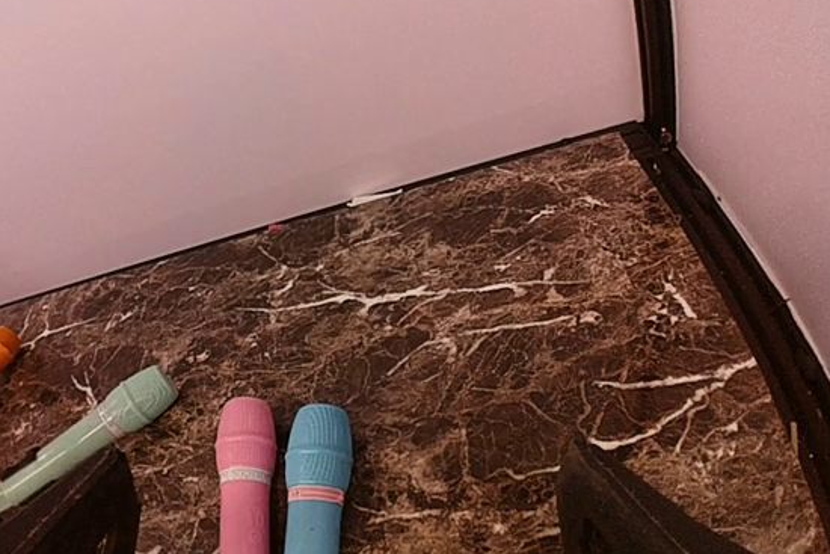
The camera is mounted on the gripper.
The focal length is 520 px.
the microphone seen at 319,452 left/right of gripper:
left
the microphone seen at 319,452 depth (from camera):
30.7 centimetres
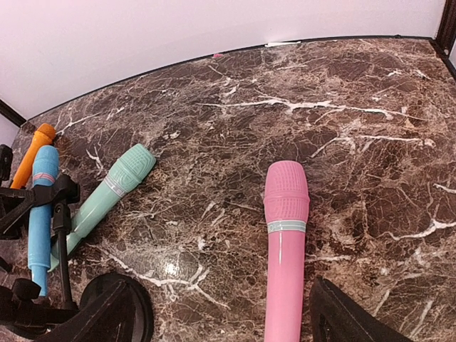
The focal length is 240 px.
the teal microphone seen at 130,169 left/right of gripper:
left
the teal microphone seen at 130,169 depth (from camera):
29.6 centimetres
